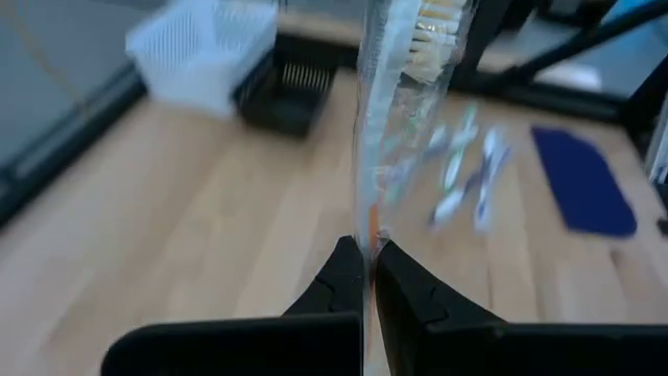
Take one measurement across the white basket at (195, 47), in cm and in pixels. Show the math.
Actual size ≈ 15.8 cm
Opposite edges: (130, 55), (259, 60)
Apparent size = √((259 − 130)² + (60 − 55)²) = 129 px
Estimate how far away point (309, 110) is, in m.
0.495
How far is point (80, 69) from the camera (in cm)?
187.4
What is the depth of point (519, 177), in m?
0.438
